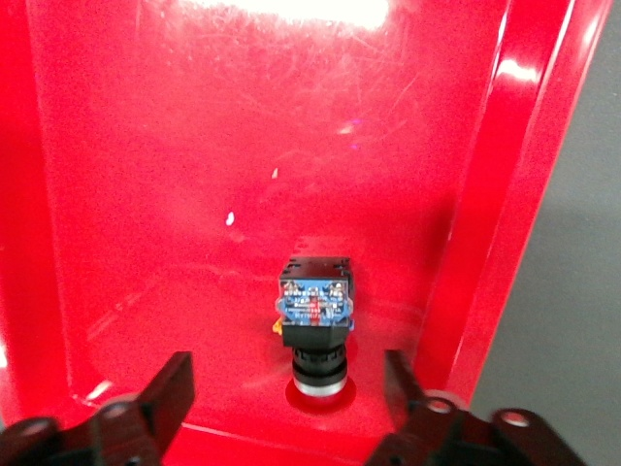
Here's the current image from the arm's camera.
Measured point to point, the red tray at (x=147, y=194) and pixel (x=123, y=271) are 2in apart.
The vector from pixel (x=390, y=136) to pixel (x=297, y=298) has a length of 3in.
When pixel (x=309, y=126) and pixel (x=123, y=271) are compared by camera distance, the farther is pixel (x=123, y=271).
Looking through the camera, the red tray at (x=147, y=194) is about 8in away.
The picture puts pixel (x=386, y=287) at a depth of 8in.
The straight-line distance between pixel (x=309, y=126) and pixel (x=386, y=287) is 4in.
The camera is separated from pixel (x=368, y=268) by 8in.
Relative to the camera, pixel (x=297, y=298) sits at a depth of 7in.
